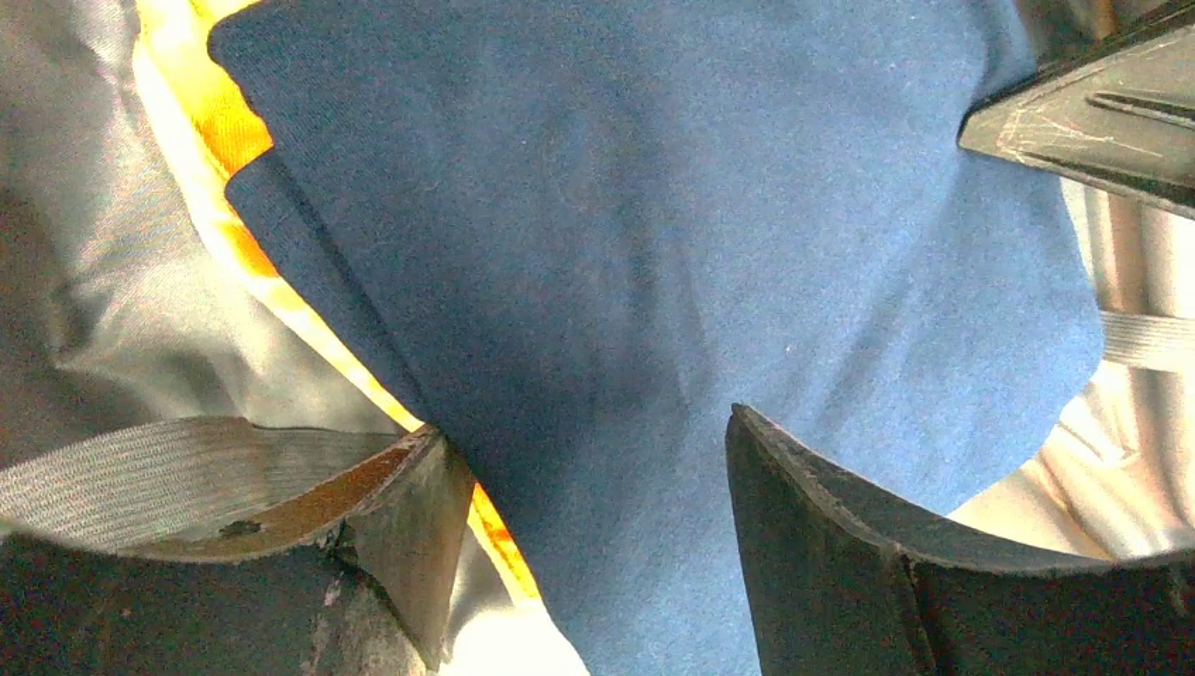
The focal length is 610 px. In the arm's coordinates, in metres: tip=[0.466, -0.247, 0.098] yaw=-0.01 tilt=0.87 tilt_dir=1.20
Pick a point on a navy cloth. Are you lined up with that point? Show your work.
Navy cloth: pixel (624, 211)
Going straight down, the gripper lands at: (591, 410)
Error right in the image ≈ 0.008 m
Error up in the image ≈ 0.050 m
Image right, in the arm's axes = (cos(yaw), sin(yaw)) = (cos(-0.01), sin(-0.01)) = (1.000, -0.010)
Image up, in the arm's axes = (-sin(yaw), cos(yaw)) = (0.010, 1.000)
Move = error right · image right + error up · image up = 0.008 · (1.000, -0.010) + 0.050 · (0.010, 1.000) = (0.009, 0.050) m
Goal = tip + move = (0.466, -0.247) + (0.009, 0.050) = (0.475, -0.197) m
Distance to move = √(0.009² + 0.050²) = 0.051 m
Lined up (within 0.02 m)? 0.051 ≥ 0.02, so no
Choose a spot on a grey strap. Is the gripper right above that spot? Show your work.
Grey strap: pixel (1147, 341)
Going straight down, the gripper lands at: (591, 410)
Error right in the image ≈ 0.254 m
Error up in the image ≈ 0.012 m
Image right, in the arm's axes = (cos(yaw), sin(yaw)) = (cos(-0.01), sin(-0.01)) = (1.000, -0.010)
Image up, in the arm's axes = (-sin(yaw), cos(yaw)) = (0.010, 1.000)
Move = error right · image right + error up · image up = 0.254 · (1.000, -0.010) + 0.012 · (0.010, 1.000) = (0.254, 0.009) m
Goal = tip + move = (0.466, -0.247) + (0.254, 0.009) = (0.720, -0.238) m
Distance to move = √(0.254² + 0.009²) = 0.254 m
Lined up (within 0.02 m)? 0.254 ≥ 0.02, so no
